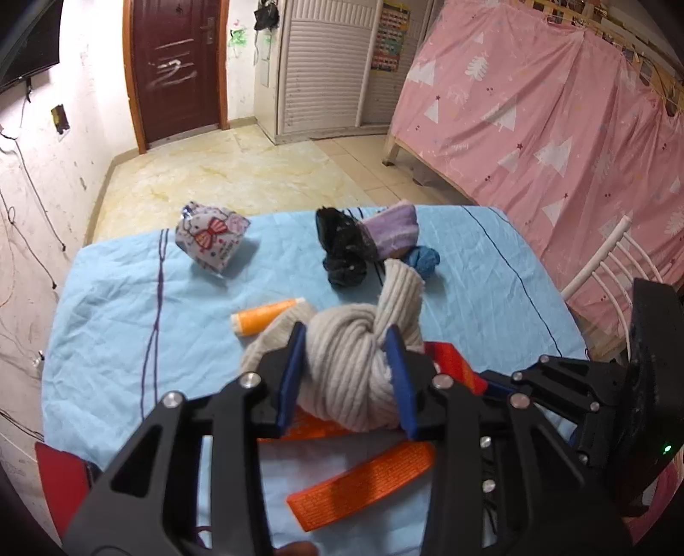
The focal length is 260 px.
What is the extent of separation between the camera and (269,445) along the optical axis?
134mm

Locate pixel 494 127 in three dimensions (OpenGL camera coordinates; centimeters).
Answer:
(80.3, 77.1, -111.2)

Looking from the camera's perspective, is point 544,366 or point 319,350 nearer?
point 319,350

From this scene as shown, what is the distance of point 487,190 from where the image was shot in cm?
125.6

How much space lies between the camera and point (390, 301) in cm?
13.3

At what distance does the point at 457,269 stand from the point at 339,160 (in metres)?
1.80

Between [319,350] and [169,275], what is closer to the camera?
[319,350]

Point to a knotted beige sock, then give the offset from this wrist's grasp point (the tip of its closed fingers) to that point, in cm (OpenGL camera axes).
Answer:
(350, 368), offset (0.2, -0.6, 2.7)

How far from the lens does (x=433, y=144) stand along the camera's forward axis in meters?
1.46

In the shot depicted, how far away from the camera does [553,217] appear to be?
978mm

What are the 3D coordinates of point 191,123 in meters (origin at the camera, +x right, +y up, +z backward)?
(-1.416, 1.338, -1.836)

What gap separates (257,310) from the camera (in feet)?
0.59

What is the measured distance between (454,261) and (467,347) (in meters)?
0.10

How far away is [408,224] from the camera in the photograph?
0.23 metres

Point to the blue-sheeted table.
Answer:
(107, 299)

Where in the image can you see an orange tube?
(267, 320)

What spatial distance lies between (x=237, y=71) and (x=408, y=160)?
169.4cm

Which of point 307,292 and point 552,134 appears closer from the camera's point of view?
point 307,292

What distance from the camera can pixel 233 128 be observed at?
2.07m

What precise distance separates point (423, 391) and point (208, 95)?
102.64 inches

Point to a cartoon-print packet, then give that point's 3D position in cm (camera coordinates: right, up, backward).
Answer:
[211, 241], at (-10.9, 2.3, -19.4)
